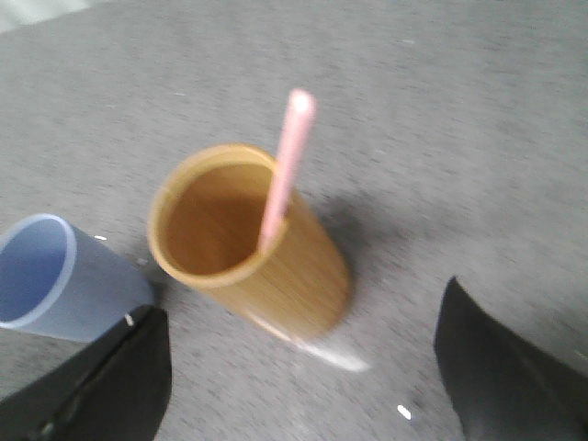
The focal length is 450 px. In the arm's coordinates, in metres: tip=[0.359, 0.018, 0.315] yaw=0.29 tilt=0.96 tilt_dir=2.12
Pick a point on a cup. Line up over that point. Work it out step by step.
Cup: pixel (290, 287)
Where the gripper would land: (419, 422)
Gap right in the image ≈ -0.046 m
Gap up in the image ≈ 0.060 m
Image right, in the arm's axes = (cos(yaw), sin(yaw)) = (cos(0.29), sin(0.29)) = (0.958, 0.286)
Image up, in the arm's axes = (-sin(yaw), cos(yaw)) = (-0.286, 0.958)
Move = gap right · image right + gap up · image up = -0.046 · (0.958, 0.286) + 0.060 · (-0.286, 0.958) = (-0.061, 0.044) m
New position = tip + move = (0.359, 0.018) + (-0.061, 0.044) = (0.298, 0.062) m
Distance to move = √((-0.061)² + 0.044²) = 0.075 m
Lined up before moving (within 0.02 m)? 0.075 ≥ 0.02, so no
